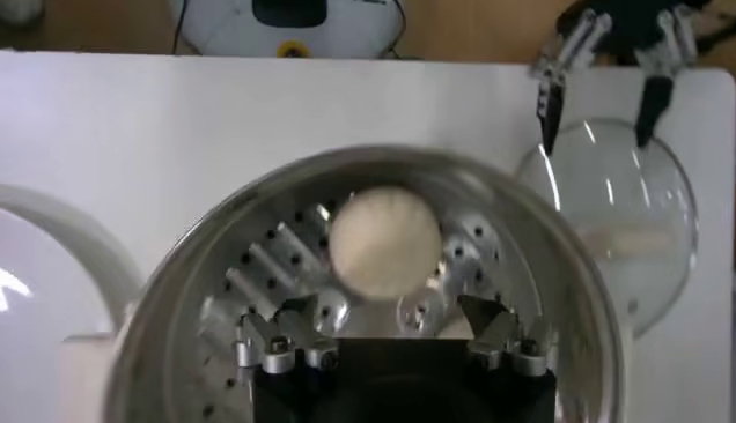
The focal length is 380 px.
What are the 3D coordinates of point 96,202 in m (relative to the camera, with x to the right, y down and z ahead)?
(-0.266, -0.008, 0.373)

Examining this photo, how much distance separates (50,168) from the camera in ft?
1.196

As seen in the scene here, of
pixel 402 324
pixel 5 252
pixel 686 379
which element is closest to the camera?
pixel 402 324

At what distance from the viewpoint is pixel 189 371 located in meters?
0.252

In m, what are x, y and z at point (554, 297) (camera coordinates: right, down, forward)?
(0.139, 0.064, 0.278)

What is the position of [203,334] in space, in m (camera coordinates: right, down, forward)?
(-0.112, 0.084, 0.257)

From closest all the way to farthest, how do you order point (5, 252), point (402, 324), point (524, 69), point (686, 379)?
point (402, 324) < point (5, 252) < point (524, 69) < point (686, 379)

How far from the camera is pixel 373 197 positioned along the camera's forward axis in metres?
0.254

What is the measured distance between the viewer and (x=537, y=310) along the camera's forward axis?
298mm

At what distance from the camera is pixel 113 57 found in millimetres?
371

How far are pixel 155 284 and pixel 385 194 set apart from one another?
0.142 meters

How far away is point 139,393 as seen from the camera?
20.9 cm

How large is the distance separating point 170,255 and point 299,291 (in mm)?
106

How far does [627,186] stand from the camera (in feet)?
1.552

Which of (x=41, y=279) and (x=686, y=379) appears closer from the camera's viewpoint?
(x=41, y=279)

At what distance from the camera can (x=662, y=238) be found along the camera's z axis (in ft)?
1.335

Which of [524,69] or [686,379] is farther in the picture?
[686,379]

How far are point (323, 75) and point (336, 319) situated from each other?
0.265 m

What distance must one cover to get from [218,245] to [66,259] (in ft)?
0.663

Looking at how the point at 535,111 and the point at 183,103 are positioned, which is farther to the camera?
the point at 535,111

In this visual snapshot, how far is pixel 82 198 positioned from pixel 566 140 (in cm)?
53.5

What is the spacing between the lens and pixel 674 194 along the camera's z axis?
1.582 feet

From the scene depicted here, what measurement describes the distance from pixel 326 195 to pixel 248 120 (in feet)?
0.593
